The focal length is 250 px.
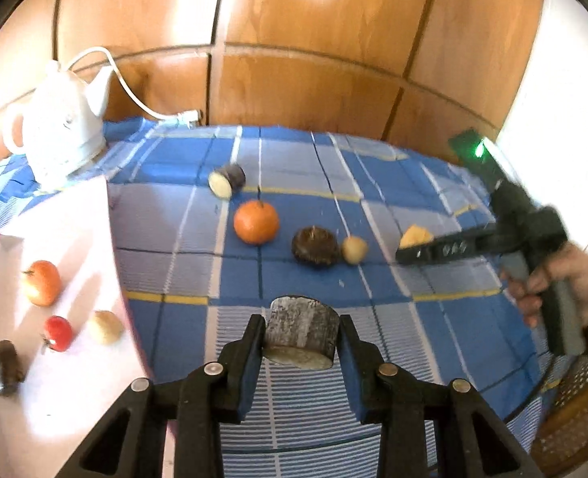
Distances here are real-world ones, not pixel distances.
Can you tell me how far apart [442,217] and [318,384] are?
0.32 meters

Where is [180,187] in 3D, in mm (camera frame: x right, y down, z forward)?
(-137, -64, 274)

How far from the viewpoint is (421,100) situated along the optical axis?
45.7 cm

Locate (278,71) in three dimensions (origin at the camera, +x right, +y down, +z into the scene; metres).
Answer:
(-0.032, -0.322, 0.397)

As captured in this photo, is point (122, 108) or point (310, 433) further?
point (122, 108)

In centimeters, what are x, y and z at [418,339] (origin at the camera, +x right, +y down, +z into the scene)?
(10.9, 8.6, 18.4)

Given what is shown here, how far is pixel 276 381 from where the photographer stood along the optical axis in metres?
0.14

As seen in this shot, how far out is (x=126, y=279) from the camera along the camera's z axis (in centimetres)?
17.4

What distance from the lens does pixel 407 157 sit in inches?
17.65

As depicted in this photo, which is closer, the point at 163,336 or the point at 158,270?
the point at 163,336

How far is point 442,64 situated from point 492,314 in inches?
20.70

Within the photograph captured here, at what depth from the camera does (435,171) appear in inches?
18.99

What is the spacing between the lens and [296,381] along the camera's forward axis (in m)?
0.15

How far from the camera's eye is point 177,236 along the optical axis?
0.22m

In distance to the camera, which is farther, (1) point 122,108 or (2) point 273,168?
(1) point 122,108

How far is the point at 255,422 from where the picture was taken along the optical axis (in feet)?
0.40

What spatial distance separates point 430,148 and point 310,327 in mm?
632

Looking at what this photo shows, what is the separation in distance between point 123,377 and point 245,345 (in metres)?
0.11

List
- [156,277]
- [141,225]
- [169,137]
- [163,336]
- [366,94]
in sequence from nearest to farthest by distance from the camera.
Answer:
[163,336] → [156,277] → [141,225] → [169,137] → [366,94]

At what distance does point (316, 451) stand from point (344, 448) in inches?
0.71

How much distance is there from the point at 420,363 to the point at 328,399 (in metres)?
0.09

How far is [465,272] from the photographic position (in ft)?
0.86

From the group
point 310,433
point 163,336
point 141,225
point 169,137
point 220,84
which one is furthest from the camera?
point 220,84
